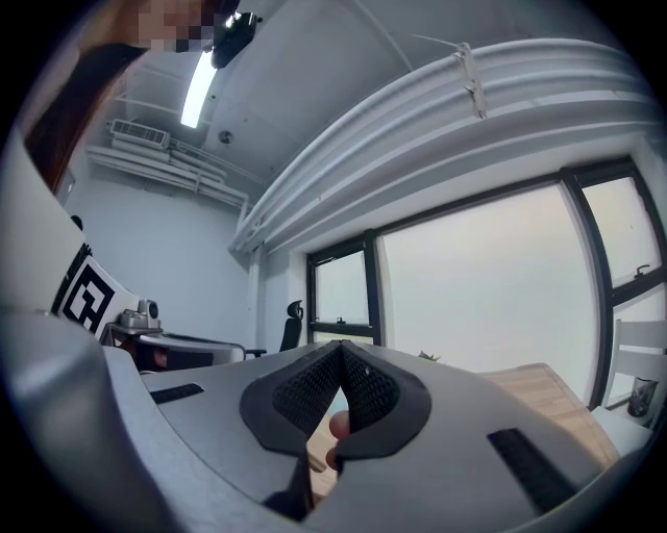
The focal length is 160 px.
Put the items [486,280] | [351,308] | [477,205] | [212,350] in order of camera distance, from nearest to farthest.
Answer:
[212,350], [486,280], [477,205], [351,308]

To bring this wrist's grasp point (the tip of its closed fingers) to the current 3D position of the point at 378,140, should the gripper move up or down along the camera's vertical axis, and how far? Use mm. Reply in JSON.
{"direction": "up", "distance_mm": 770}

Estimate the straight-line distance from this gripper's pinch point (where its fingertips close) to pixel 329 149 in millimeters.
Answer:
1027

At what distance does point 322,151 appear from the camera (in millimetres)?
822

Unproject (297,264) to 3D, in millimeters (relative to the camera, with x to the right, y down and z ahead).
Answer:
(-520, 0, 1850)

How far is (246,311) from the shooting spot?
82.51 inches

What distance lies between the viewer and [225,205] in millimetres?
2165

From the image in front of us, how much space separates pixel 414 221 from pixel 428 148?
1.806ft

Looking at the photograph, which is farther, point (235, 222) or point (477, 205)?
point (235, 222)

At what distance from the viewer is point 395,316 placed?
1210mm

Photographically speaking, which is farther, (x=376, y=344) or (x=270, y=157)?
(x=270, y=157)

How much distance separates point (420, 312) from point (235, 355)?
1.212m

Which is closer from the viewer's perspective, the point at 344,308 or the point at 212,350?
the point at 212,350

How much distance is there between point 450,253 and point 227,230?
2.852 m

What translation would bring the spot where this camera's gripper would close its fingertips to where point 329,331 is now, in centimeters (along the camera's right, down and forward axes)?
(-11.2, 66.3, 150.3)

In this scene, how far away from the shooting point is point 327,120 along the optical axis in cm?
155.1

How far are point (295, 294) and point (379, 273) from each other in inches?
38.91

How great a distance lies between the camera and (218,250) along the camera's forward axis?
199.2 centimetres

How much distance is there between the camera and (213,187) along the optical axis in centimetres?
183.2

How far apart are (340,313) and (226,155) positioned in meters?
2.793

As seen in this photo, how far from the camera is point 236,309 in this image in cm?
199.2

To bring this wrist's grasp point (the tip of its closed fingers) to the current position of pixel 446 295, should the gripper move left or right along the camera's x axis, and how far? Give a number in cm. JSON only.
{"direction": "right", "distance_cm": 74.7}

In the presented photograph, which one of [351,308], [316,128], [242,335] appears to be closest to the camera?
[351,308]

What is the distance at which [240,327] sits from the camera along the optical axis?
1970 millimetres

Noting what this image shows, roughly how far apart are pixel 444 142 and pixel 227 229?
9.272 ft

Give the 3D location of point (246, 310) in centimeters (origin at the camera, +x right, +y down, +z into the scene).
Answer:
(-141.0, 68.6, 210.0)

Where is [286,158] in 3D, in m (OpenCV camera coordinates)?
(-0.839, -1.627, 2.072)
